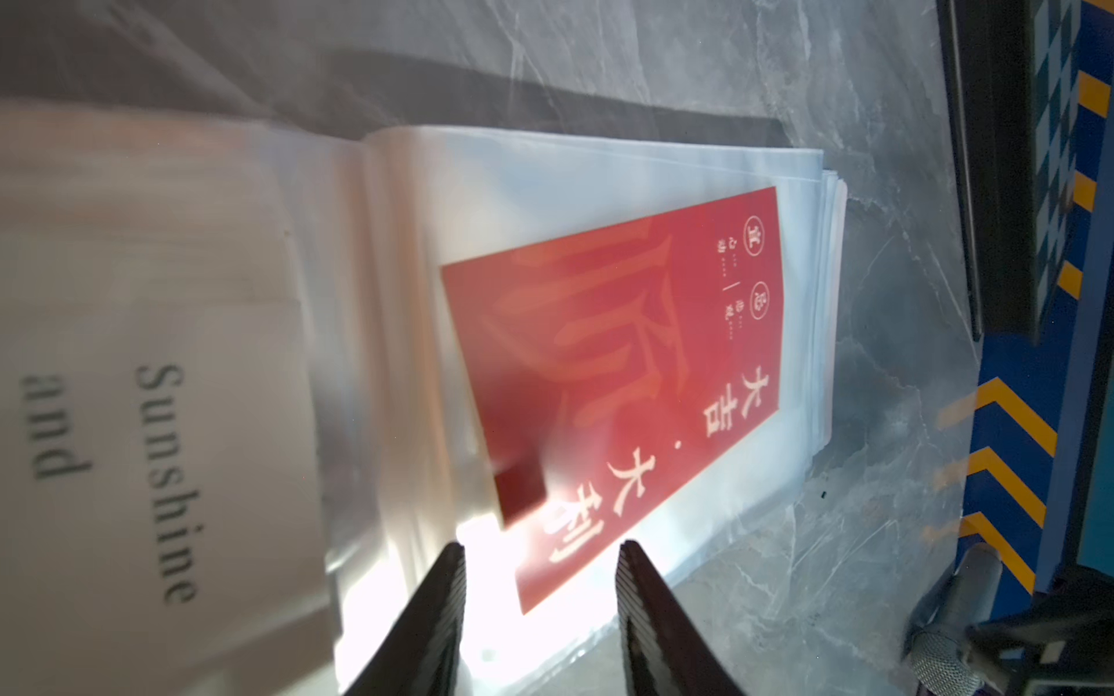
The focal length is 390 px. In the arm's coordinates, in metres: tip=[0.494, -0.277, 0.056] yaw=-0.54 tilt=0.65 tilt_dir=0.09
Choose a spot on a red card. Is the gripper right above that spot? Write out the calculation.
Red card: pixel (621, 325)
Going straight down, the gripper lands at: (524, 539)
Gap right in the picture ≈ 0.034 m
Gap up in the picture ≈ 0.053 m
Picture right, in the arm's axes = (cos(yaw), sin(yaw)) = (cos(-0.54), sin(-0.54)) = (0.858, -0.514)
Picture up, in the arm's axes = (-sin(yaw), cos(yaw)) = (0.514, 0.858)
Move = gap right × picture right + gap up × picture up = 0.034 × (0.858, -0.514) + 0.053 × (0.514, 0.858) = (0.056, 0.028) m
Goal = tip + move = (0.494, -0.277) + (0.056, 0.028) = (0.550, -0.249) m
Distance to move = √(0.056² + 0.028²) = 0.063 m
Lined up (within 0.02 m)? 0.063 ≥ 0.02, so no
